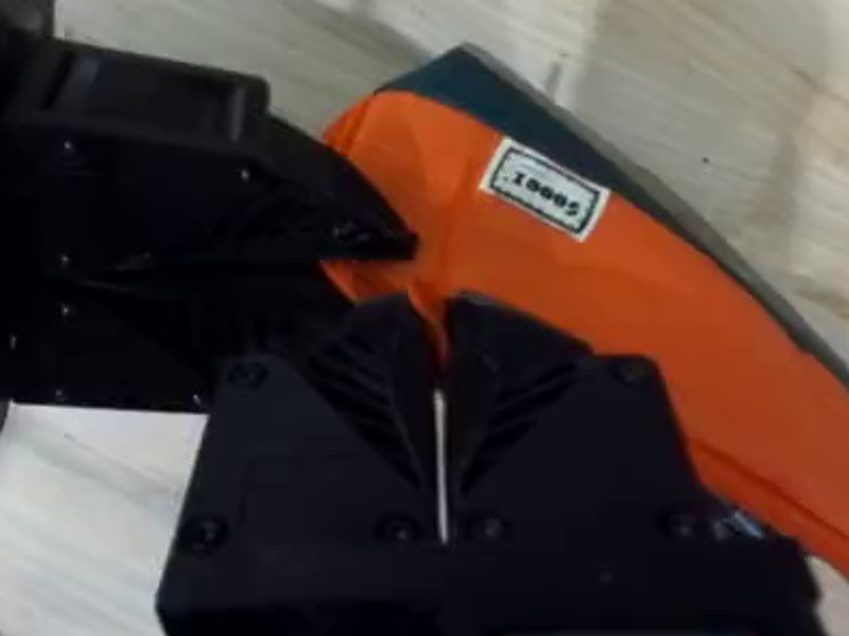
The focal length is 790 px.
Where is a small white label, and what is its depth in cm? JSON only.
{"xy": [523, 179], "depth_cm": 24.1}
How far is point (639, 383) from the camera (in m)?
0.140
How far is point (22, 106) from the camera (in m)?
0.157
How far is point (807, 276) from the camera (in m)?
0.281
